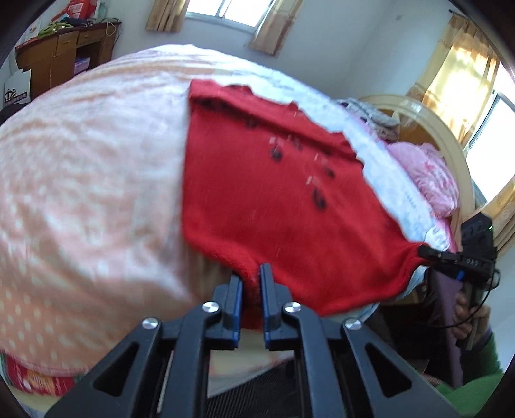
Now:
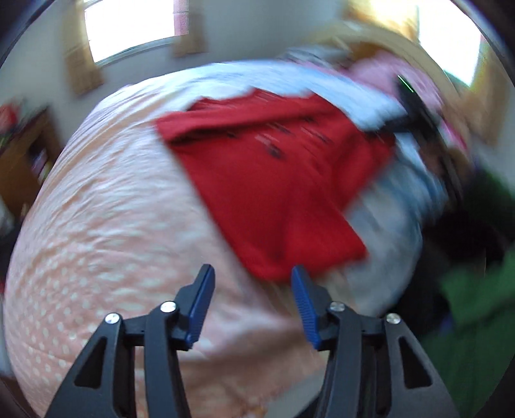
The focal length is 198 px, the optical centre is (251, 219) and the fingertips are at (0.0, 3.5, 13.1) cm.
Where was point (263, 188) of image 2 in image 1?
[246, 174]
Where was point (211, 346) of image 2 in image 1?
[106, 273]
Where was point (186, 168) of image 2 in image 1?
[191, 123]
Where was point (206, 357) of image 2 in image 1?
[95, 280]
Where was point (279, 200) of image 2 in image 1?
[254, 191]
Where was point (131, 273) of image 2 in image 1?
[87, 173]
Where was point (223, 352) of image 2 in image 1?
[113, 287]
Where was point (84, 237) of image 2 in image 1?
[74, 128]
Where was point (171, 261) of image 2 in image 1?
[125, 183]
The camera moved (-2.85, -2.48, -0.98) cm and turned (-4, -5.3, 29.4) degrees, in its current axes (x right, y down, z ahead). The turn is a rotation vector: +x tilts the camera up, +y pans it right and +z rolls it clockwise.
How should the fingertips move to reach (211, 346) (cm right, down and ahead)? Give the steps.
Same point in image 1: (106, 273)
Lens distortion: too large to triangulate
Depth ≈ 12.3 cm
Right of the camera ≈ -2.9 cm
Down from the camera ≈ 9.5 cm
Offset = (right, down, depth) - fingertips = (-2.9, 9.5, 12.3) - (0.0, 3.5, 13.1) = (-2.9, 6.0, -0.8) cm
Would the fingertips close on that exact spot? no
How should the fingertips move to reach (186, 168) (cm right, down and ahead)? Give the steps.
Same point in image 1: (191, 123)
Lens distortion: too large to triangulate
Depth ≈ 24.3 cm
Right of the camera ≈ -8.5 cm
Down from the camera ≈ -6.7 cm
Offset = (right, down, depth) - fingertips = (-8.5, -6.7, 24.3) - (0.0, 3.5, 13.1) = (-8.5, -10.2, 11.2) cm
Would the fingertips close on that exact spot? no
